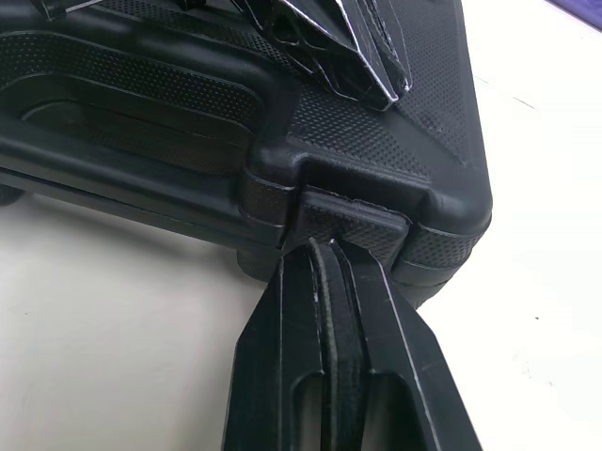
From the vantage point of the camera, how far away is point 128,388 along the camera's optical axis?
0.11 m

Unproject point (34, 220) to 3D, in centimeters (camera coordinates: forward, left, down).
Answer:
(13.5, 9.7, -0.2)

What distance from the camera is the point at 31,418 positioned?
104 mm

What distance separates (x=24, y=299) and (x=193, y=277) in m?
0.05

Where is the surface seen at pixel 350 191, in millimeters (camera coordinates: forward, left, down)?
(97, -13, -9)

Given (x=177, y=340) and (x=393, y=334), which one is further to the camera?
(x=177, y=340)

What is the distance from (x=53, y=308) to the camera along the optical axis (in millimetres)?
121

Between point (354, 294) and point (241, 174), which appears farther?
point (241, 174)

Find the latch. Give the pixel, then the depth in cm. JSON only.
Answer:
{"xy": [353, 221], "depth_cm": 9.6}

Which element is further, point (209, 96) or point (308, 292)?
point (209, 96)

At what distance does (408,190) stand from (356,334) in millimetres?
47

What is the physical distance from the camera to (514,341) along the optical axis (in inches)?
5.98

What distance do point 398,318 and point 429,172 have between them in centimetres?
4.9

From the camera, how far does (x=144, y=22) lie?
0.347ft

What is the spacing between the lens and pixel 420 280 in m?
0.11

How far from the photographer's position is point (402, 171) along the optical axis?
3.78 inches

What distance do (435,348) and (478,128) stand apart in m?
0.08

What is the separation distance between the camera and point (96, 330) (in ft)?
0.39
